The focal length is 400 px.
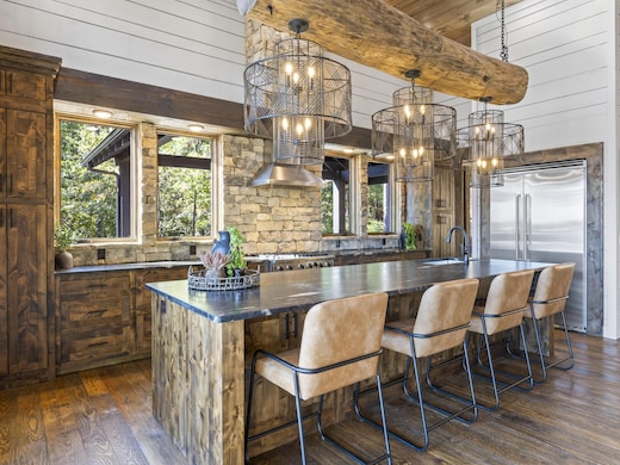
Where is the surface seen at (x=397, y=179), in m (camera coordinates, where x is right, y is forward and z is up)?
(0.74, 3.35, 0.45)

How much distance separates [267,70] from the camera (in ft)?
8.06

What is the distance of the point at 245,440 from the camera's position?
208 cm

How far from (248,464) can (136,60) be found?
13.3ft

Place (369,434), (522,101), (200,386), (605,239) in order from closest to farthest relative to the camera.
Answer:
(200,386) < (369,434) < (605,239) < (522,101)

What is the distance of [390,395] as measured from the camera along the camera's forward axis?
295 cm

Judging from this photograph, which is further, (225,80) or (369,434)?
(225,80)

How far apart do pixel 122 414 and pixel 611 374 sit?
12.8ft

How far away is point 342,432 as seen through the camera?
99.7 inches

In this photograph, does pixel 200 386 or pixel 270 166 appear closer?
pixel 200 386

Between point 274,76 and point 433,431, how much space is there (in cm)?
237

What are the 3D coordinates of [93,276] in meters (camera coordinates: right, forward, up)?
(-1.94, 3.68, -0.39)

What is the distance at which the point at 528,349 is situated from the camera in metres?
3.88

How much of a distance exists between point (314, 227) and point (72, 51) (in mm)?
3453

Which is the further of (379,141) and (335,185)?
(335,185)

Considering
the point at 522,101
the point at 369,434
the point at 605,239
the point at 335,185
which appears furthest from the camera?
the point at 335,185

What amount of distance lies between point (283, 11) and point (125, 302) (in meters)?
2.94

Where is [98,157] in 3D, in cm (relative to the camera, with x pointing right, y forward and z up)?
(-230, 444, 82)

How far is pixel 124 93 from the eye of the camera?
13.5 feet

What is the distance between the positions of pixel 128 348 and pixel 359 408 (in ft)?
7.64

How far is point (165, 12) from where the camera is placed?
4.51 metres

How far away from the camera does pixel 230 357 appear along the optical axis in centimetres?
191

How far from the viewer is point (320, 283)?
2.76 m
